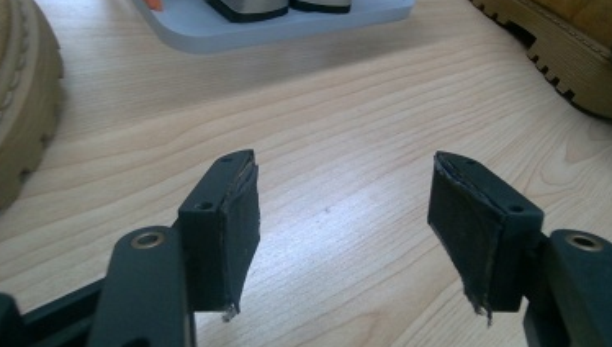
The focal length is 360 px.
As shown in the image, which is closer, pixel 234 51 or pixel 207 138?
pixel 207 138

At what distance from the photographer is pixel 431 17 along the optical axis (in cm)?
35.3

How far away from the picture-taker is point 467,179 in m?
0.090

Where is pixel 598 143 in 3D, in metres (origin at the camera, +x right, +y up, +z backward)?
(0.250, 0.026, -0.291)

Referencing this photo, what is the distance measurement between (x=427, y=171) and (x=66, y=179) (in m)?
0.189

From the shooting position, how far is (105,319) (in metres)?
0.055

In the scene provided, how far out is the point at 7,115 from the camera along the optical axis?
13.8cm

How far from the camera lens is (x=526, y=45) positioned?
37.5 centimetres

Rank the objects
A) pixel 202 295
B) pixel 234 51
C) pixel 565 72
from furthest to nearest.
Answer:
pixel 565 72
pixel 234 51
pixel 202 295

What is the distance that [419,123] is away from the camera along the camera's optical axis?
0.801ft

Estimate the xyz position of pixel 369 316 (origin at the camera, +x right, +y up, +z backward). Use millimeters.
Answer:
(28, -63, -153)

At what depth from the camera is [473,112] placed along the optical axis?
270 mm

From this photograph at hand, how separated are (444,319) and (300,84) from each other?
0.163 meters

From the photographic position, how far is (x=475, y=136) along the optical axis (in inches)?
9.89

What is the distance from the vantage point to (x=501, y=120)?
10.74 inches

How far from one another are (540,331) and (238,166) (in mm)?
79

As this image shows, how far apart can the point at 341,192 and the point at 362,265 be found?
0.042m

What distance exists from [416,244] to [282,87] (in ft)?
0.415

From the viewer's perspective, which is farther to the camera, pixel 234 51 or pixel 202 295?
pixel 234 51

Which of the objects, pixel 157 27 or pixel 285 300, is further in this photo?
pixel 157 27

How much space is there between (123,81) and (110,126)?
0.034m

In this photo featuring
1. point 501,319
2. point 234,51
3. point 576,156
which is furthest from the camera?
point 576,156

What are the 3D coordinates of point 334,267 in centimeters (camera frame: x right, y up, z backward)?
(1.3, -4.4, -16.3)
